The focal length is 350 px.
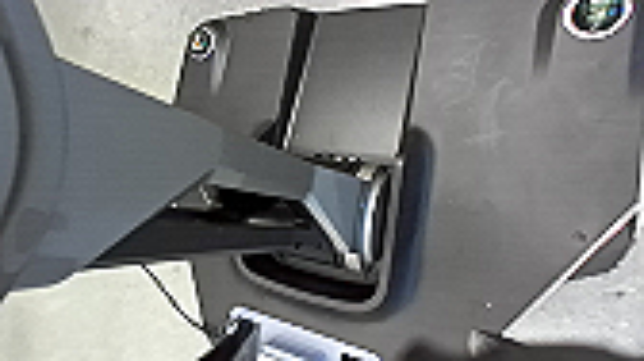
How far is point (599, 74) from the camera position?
34.7 cm

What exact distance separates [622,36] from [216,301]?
59.2 centimetres

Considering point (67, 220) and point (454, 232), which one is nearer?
point (67, 220)

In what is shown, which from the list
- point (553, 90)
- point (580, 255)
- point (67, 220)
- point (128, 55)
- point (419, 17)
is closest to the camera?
point (67, 220)

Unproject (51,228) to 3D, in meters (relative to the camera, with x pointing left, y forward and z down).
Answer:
(0.096, 0.124, 0.017)

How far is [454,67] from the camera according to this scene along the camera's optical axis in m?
0.408

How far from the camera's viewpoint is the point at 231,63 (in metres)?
0.563

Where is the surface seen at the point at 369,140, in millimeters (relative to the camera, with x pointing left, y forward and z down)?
(-67, 475, -55)

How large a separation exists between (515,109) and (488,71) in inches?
2.13

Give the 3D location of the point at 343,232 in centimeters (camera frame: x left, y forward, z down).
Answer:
(-2.0, 32.1, 4.8)

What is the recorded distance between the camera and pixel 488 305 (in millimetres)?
356

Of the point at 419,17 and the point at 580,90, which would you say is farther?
the point at 419,17

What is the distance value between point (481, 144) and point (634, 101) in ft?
0.456

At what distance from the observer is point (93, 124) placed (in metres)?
0.131

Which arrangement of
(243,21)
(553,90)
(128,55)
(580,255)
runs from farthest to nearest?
(128,55)
(243,21)
(553,90)
(580,255)

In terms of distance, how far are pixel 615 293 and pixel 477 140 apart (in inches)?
15.78

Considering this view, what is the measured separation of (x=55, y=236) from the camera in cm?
12.6

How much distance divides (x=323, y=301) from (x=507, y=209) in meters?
0.225

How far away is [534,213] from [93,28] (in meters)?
1.373

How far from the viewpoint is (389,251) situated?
37.4 centimetres

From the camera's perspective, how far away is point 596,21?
1.124 feet

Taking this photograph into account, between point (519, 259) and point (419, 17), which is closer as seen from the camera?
point (519, 259)

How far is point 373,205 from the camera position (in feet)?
1.141
